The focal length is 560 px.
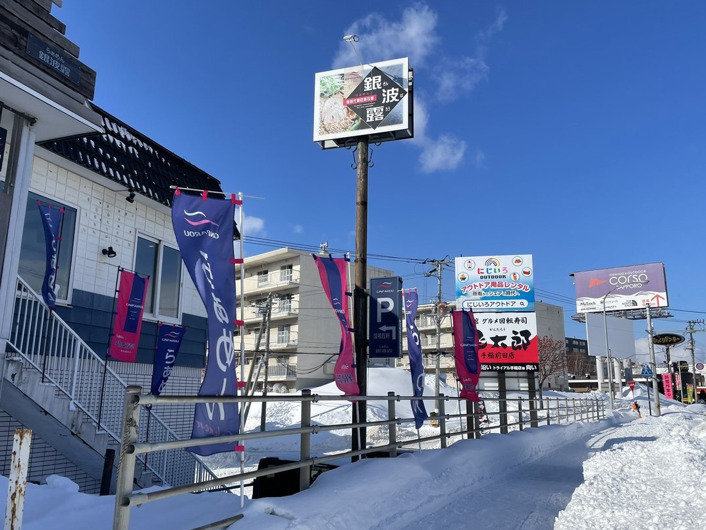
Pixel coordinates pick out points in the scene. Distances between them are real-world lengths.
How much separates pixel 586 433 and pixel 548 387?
48.2m

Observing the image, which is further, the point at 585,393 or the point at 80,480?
the point at 585,393

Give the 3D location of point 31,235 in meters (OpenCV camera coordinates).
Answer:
(-5.70, -0.52, 9.97)

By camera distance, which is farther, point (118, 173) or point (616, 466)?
point (118, 173)

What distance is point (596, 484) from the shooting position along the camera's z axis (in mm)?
7744

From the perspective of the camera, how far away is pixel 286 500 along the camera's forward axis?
5.01m

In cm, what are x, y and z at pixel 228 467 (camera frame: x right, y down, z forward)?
(-386, 628, 1733)

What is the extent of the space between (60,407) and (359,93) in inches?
376

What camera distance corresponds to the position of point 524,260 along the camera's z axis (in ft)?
65.2

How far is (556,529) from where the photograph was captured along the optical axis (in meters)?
5.75

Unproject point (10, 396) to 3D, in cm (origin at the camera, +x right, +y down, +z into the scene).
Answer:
(-431, 165, 704)

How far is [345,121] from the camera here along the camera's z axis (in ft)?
43.6

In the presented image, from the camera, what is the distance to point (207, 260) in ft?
16.6

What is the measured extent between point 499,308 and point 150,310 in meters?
11.9

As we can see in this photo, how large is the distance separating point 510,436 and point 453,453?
3655 mm

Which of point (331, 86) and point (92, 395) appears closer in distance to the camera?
point (92, 395)

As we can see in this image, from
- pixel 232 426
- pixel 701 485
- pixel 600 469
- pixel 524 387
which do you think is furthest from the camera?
pixel 524 387

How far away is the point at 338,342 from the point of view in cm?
5597

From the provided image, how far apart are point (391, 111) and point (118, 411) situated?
28.1 ft

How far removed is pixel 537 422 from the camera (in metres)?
16.1

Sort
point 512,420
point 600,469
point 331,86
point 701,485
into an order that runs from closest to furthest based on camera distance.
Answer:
1. point 701,485
2. point 600,469
3. point 331,86
4. point 512,420

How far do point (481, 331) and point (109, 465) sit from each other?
13.9 m

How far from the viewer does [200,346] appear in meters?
13.5
